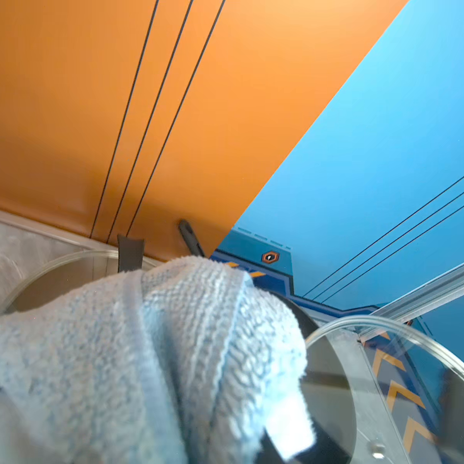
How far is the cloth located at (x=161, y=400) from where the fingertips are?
~34 millimetres.
